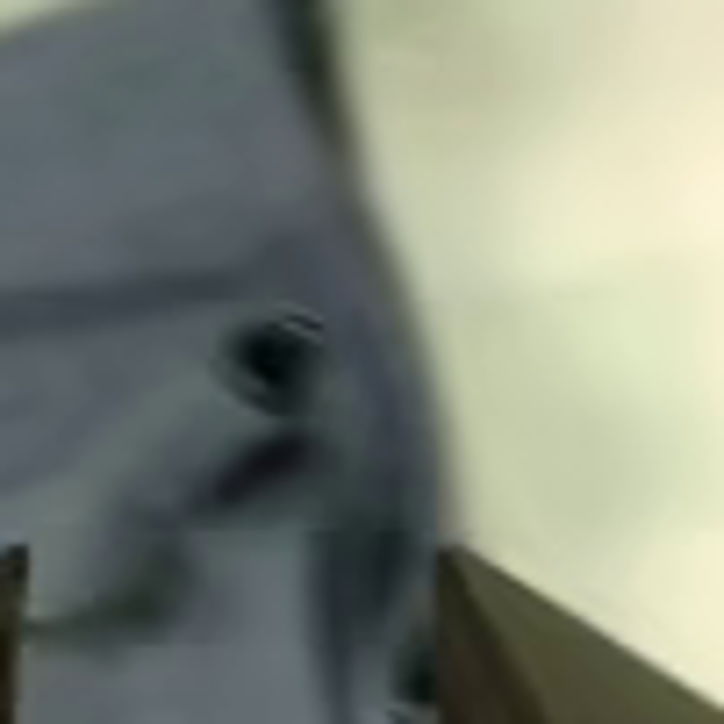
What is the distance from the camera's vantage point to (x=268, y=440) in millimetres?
266

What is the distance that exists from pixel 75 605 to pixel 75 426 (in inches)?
1.43

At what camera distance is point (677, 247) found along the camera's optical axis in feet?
0.72

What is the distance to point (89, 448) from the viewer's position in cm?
29.1

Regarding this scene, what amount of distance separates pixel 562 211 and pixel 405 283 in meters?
0.03

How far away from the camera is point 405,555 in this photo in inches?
10.30

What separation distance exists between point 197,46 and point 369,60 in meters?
0.03

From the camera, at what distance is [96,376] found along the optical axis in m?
0.28

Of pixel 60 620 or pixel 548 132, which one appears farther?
pixel 60 620

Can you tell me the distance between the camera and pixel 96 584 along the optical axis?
0.30 metres

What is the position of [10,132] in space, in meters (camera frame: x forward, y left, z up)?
(0.273, 0.059, 0.039)

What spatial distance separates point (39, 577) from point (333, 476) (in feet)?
0.25

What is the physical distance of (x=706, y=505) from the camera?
0.765 feet

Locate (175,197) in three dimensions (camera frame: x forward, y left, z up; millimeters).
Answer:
(259, 30, 26)

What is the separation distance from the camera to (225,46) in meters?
0.24

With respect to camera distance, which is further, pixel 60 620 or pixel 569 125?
pixel 60 620

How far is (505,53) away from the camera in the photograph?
0.22m

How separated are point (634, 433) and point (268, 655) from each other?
8.1 centimetres

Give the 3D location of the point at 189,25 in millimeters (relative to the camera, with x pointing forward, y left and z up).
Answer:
(246, 26, 51)

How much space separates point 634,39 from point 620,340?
42mm
